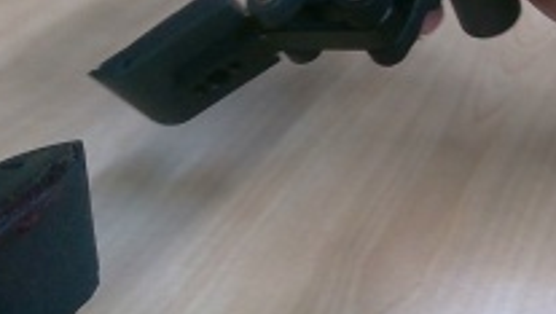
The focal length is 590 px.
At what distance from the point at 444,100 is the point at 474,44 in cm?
5.4

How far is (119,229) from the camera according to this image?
0.711 ft

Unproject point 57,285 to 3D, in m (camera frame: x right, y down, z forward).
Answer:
(-0.029, 0.017, 0.080)

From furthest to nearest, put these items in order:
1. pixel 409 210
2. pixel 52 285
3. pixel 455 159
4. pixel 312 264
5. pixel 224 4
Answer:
pixel 455 159, pixel 409 210, pixel 312 264, pixel 224 4, pixel 52 285

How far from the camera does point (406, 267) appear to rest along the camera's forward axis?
0.743 ft

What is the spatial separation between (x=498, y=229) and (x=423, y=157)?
0.046 metres

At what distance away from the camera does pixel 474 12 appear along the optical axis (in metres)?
0.204

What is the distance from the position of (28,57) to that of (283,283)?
0.483 feet

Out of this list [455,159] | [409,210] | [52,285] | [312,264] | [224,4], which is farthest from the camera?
[455,159]

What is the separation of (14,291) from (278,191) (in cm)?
17.0

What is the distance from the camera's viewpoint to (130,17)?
0.284 m

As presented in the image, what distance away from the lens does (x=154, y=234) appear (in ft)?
0.714

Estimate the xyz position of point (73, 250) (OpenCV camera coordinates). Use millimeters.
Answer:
(-28, 13, 83)

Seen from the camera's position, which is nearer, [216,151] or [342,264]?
[342,264]

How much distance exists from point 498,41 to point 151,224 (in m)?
0.222

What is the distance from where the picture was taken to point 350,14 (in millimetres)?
116

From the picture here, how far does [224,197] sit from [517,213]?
0.129 meters

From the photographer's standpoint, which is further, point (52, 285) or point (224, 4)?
point (224, 4)

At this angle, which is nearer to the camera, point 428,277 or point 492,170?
point 428,277

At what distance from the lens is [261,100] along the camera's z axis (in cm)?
26.6

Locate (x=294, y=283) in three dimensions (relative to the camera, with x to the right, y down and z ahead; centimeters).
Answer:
(0.6, 4.6, 21.5)

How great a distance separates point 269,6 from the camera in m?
0.123

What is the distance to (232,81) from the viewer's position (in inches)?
5.52
